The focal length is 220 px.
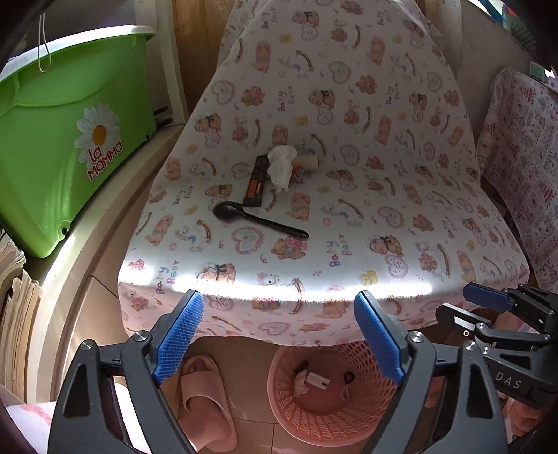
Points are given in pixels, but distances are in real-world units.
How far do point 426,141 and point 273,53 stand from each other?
0.294m

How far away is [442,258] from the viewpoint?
185mm

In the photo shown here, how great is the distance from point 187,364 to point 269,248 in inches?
18.72

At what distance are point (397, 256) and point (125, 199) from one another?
15.05 inches

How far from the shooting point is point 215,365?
0.467 meters

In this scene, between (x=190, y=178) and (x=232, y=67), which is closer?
(x=232, y=67)

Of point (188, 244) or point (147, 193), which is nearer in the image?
point (188, 244)

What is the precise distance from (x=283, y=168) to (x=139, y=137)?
13.47 inches

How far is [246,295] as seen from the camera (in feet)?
0.572

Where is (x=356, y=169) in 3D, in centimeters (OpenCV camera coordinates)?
(11.9, -9.6, 29.9)

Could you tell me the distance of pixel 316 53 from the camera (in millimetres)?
217

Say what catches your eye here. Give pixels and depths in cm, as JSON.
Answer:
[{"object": "pink slipper", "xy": [206, 395], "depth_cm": 36.7}, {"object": "bear-print cloth", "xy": [349, 175], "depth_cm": 29.1}]

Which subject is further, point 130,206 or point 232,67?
point 130,206

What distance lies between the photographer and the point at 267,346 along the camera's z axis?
1.689ft

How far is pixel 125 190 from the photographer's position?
0.903ft

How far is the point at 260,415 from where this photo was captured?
0.393 meters

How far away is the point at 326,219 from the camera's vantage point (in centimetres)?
23.1

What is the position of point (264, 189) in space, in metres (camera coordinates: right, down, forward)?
(-0.017, -0.056, 0.273)
